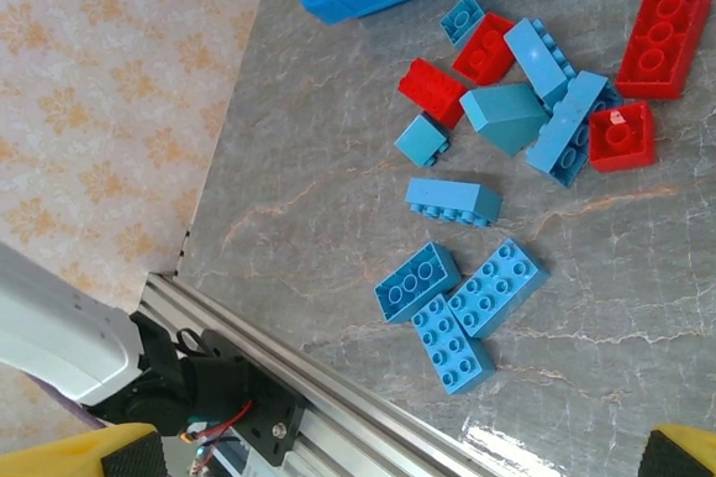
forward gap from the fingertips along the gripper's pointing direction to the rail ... 20 centimetres
